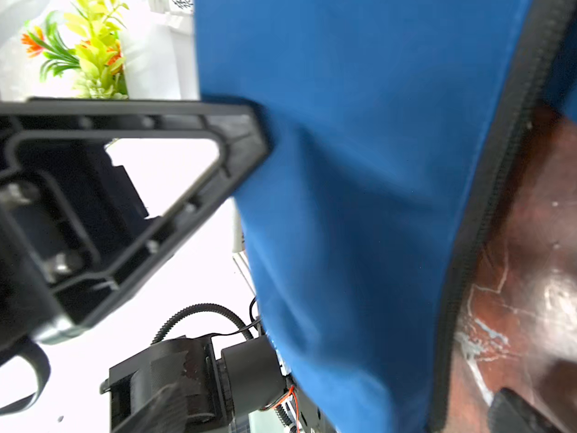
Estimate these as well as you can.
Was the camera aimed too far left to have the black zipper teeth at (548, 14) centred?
yes
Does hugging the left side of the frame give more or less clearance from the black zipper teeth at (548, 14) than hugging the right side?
more
